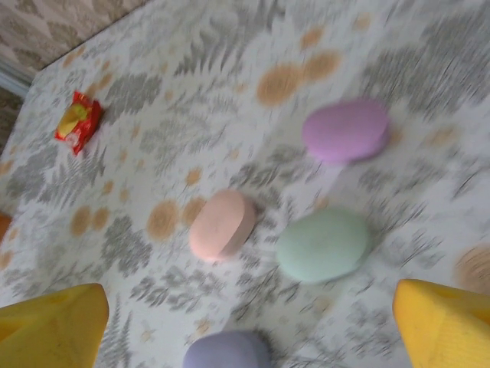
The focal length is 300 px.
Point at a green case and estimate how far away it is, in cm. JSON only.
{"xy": [323, 244], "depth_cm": 18.1}
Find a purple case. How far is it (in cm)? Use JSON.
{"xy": [346, 129], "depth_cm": 20.0}
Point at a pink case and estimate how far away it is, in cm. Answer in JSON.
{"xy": [221, 225], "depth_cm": 22.5}
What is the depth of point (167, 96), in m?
0.372
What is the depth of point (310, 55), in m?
0.275
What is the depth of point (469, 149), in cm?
18.2
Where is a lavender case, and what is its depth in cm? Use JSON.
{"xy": [227, 351], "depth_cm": 18.8}
